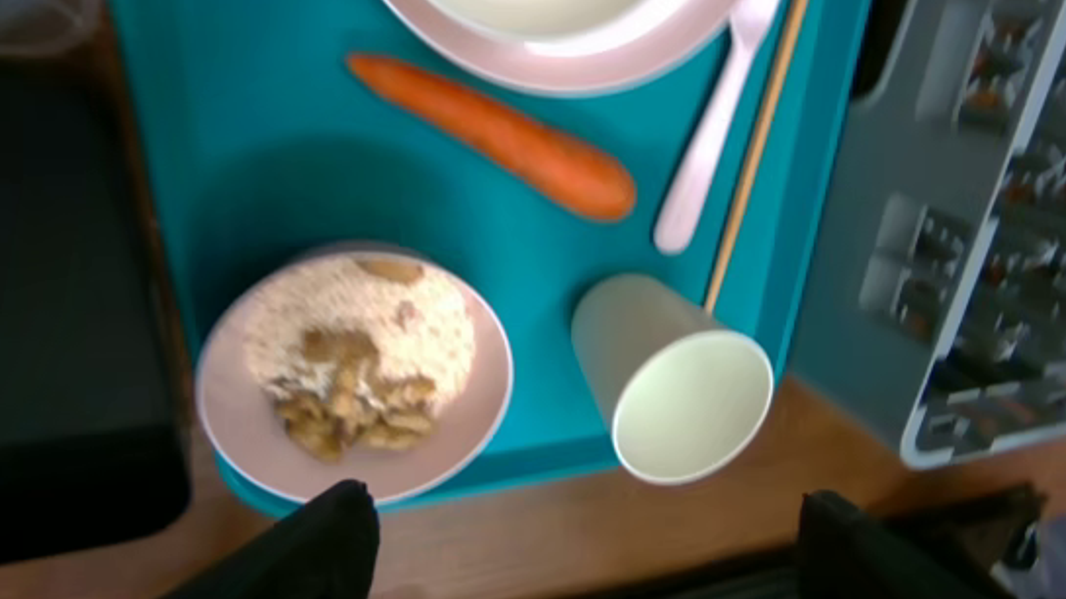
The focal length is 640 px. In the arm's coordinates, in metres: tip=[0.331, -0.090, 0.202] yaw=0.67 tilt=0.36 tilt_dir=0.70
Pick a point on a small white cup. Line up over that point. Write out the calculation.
Small white cup: at (679, 374)
Going straight down, the gripper lands at: (415, 167)
Gap right in the image ~ 0.100 m
Gap up in the image ~ -0.086 m
Image right, in the arm's axes = (cos(yaw), sin(yaw)) = (cos(0.67), sin(0.67)) = (0.784, 0.621)
Image up, in the arm's axes = (-sin(yaw), cos(yaw)) = (-0.621, 0.784)
Move = gap right * image right + gap up * image up = 0.100 * (0.784, 0.621) + (-0.086) * (-0.621, 0.784) = (0.132, -0.005) m
New position = tip + move = (0.331, -0.090) + (0.132, -0.005) = (0.463, -0.095) m
Length of the move = sqrt(0.132**2 + (-0.005)**2) = 0.132 m
Lined up to begin with (within 0.02 m)? 0.132 >= 0.02, so no
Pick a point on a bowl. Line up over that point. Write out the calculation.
Bowl: at (255, 445)
Going straight down, the gripper lands at: (415, 167)
Gap right in the image ~ -0.078 m
Gap up in the image ~ -0.100 m
Image right, in the arm's axes = (cos(yaw), sin(yaw)) = (cos(0.67), sin(0.67)) = (0.784, 0.621)
Image up, in the arm's axes = (-sin(yaw), cos(yaw)) = (-0.621, 0.784)
Move = gap right * image right + gap up * image up = -0.078 * (0.784, 0.621) + (-0.100) * (-0.621, 0.784) = (0.001, -0.127) m
New position = tip + move = (0.331, -0.090) + (0.001, -0.127) = (0.332, -0.217) m
Length of the move = sqrt(0.001**2 + (-0.127)**2) = 0.127 m
Lined up to begin with (within 0.02 m)? 0.127 >= 0.02, so no
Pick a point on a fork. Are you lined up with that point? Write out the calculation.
Fork: at (754, 12)
Going straight down, the gripper lands at: (415, 167)
Gap right in the image ~ 0.153 m
Gap up in the image ~ 0.061 m
Image right, in the arm's axes = (cos(yaw), sin(yaw)) = (cos(0.67), sin(0.67)) = (0.784, 0.621)
Image up, in the arm's axes = (-sin(yaw), cos(yaw)) = (-0.621, 0.784)
Move = gap right * image right + gap up * image up = 0.153 * (0.784, 0.621) + 0.061 * (-0.621, 0.784) = (0.082, 0.143) m
New position = tip + move = (0.331, -0.090) + (0.082, 0.143) = (0.413, 0.053) m
Length of the move = sqrt(0.082**2 + 0.143**2) = 0.165 m
Lined up (within 0.02 m)? 0.165 >= 0.02, so no
